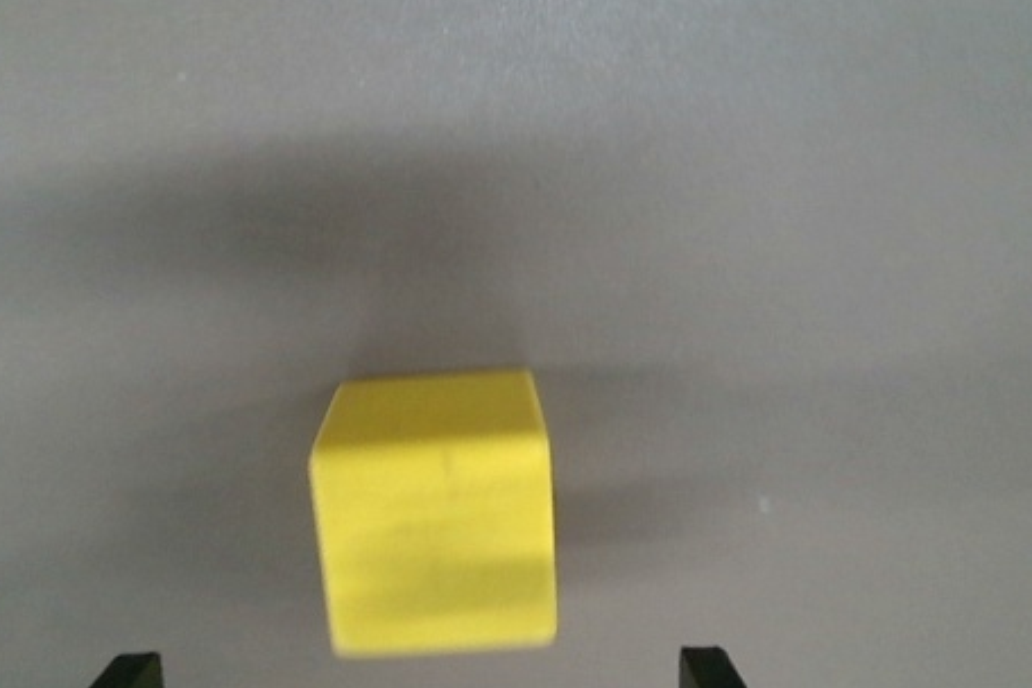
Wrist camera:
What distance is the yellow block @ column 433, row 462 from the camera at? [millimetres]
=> Roughly 182 millimetres from the viewpoint.
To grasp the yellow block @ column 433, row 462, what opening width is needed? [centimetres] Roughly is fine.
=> Probably around 5 centimetres.
